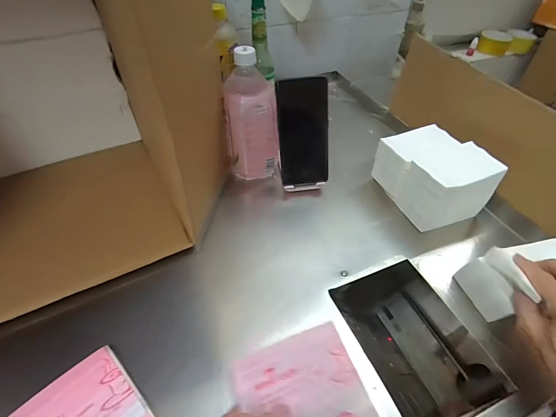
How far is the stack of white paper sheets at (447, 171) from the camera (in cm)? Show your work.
Endpoints: (380, 138), (479, 210)
Physical size ≈ 18.5 cm
Size in the image = √((479 − 380)² + (210 − 138)²) = 122 px
Focal length ≈ 310 px
Depth = focal length × physical size / size in the image = 310 × 18.5 / 122 = 47.0 cm
